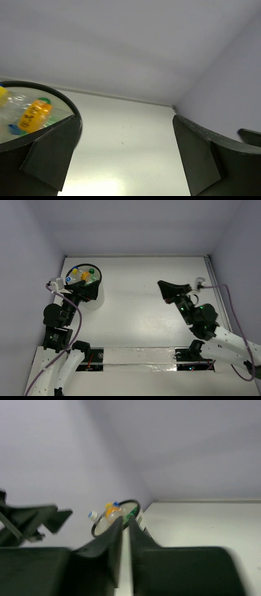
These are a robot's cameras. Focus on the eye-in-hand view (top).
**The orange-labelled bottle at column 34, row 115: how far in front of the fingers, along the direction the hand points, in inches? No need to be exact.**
approx. 2 inches

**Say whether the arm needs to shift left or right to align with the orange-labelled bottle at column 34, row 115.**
left

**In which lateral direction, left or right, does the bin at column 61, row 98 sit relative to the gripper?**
left

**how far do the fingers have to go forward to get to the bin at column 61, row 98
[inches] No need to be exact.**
approx. 6 inches

